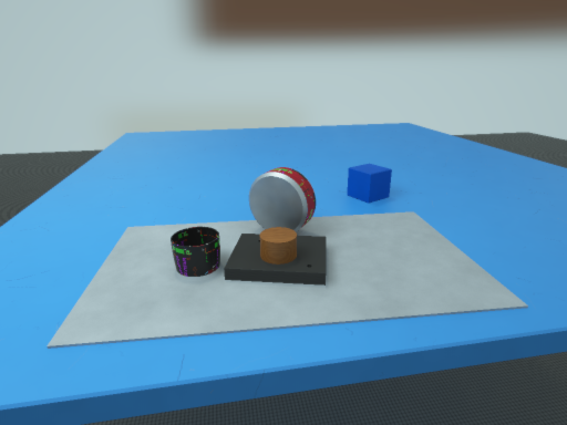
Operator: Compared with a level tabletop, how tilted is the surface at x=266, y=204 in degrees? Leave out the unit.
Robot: 90
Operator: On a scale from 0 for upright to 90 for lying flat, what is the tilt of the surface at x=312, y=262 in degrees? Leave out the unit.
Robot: 89
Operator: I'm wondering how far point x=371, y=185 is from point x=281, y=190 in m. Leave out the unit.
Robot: 0.20
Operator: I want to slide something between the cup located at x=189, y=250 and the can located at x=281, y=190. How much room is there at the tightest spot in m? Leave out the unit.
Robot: 0.08
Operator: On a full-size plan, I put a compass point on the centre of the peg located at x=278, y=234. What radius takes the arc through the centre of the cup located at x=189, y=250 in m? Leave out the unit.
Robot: 0.09
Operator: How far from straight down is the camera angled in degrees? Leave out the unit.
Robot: 68
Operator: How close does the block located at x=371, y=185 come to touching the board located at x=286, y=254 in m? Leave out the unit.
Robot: 0.18
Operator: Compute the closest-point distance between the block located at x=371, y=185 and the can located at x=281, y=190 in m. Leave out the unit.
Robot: 0.15
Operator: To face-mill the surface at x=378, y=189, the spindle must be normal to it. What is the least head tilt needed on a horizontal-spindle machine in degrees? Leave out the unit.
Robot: 0
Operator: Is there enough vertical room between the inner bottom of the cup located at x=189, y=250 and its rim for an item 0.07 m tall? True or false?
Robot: false
